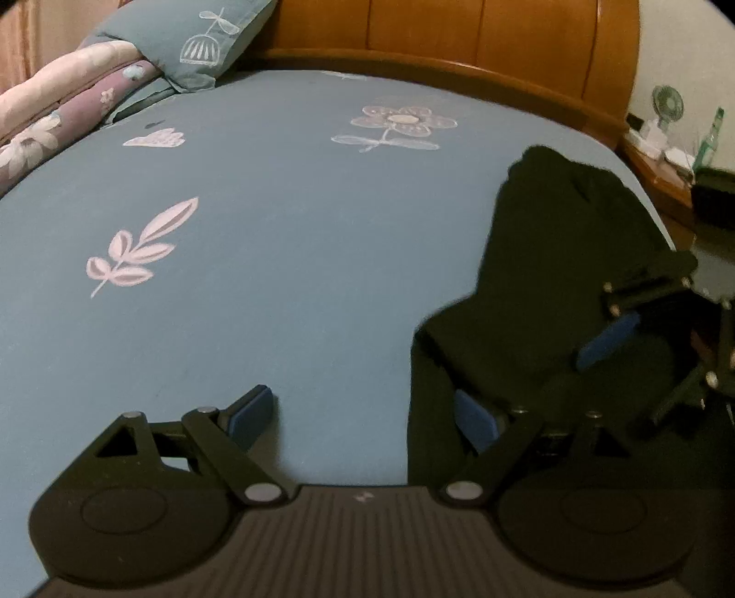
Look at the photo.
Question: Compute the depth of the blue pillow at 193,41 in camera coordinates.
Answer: 52.4 cm

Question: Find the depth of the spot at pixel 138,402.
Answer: 14.7 cm

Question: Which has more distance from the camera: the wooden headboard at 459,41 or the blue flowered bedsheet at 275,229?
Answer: the wooden headboard

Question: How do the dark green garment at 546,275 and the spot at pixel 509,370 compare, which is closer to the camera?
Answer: the spot at pixel 509,370

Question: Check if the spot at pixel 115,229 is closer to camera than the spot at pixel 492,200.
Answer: yes

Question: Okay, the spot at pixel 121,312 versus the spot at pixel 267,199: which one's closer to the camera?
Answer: the spot at pixel 121,312

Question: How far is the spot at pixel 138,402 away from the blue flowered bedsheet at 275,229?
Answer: 15.8 cm

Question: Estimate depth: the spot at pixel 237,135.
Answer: 38.6 cm

